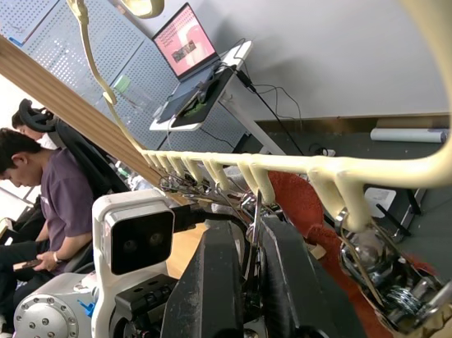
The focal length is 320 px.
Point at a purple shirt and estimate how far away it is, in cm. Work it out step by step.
Pixel: (66, 198)
Endpoints: (57, 150), (73, 236)
Apparent size = √((73 − 57)² + (236 − 150)²) = 87 px
Real size ≈ 32.1 cm
Distance = focal length × real size ÷ apparent size = 320 × 32.1 ÷ 87 = 118.1 cm
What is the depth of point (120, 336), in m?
0.198
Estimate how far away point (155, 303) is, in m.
0.189
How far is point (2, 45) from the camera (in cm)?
40.9
